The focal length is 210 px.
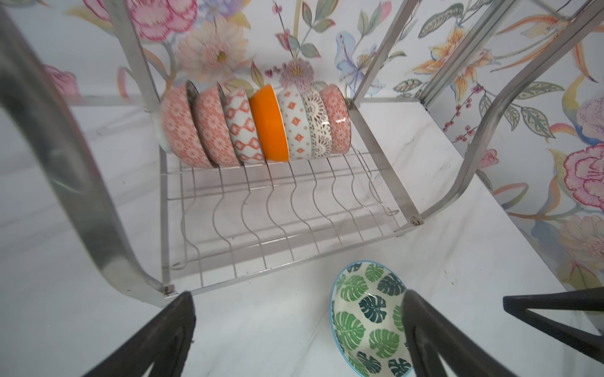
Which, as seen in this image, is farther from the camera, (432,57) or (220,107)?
(432,57)

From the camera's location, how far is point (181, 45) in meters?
0.394

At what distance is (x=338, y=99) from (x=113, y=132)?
38.0cm

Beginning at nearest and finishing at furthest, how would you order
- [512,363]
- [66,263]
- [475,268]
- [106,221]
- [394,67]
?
[106,221]
[66,263]
[512,363]
[475,268]
[394,67]

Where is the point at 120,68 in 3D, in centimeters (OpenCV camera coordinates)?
(-32.9, -19.9, 38.8)

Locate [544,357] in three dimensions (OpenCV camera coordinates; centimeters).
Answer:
(39.8, 26.4, 34.4)

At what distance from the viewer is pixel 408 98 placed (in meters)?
0.688

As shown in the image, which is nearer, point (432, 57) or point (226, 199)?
point (226, 199)

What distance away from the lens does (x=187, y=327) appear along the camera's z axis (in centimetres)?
9.0

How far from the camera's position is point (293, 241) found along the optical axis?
0.338 metres

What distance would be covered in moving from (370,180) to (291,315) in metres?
0.259

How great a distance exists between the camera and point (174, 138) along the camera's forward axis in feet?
0.838

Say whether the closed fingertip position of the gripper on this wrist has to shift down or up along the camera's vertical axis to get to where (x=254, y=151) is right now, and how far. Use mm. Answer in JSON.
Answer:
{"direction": "up", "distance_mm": 92}

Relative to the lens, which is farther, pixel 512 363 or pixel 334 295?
pixel 512 363

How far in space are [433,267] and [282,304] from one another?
0.277 metres

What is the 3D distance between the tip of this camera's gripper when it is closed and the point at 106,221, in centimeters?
12.8

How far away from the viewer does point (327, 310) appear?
0.992 ft

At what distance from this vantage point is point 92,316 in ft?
0.783

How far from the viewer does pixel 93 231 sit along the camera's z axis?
132 millimetres

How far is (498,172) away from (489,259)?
0.274 metres

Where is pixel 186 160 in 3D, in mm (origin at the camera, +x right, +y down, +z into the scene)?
(-148, -28, 276)

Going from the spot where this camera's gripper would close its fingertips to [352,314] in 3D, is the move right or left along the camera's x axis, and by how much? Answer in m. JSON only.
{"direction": "right", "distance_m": 0.077}

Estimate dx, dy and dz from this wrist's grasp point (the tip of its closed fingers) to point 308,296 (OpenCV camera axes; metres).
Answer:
(0.013, 0.101, 0.210)

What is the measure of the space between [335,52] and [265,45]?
0.174 m

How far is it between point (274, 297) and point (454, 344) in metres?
0.262

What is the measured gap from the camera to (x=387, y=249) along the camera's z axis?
0.373 metres

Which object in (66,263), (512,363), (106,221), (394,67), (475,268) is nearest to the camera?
(106,221)
